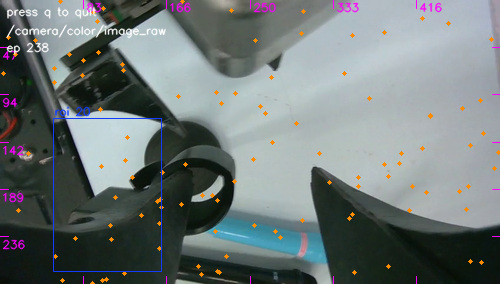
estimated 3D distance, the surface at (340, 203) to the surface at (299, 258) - 0.37 m
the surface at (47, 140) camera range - 0.33 m
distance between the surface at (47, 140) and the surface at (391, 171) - 0.52 m
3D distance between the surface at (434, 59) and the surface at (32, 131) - 0.62 m
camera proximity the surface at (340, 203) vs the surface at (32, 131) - the surface at (340, 203)
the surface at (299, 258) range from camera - 0.42 m
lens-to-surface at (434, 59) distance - 0.43 m
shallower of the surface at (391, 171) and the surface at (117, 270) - the surface at (117, 270)
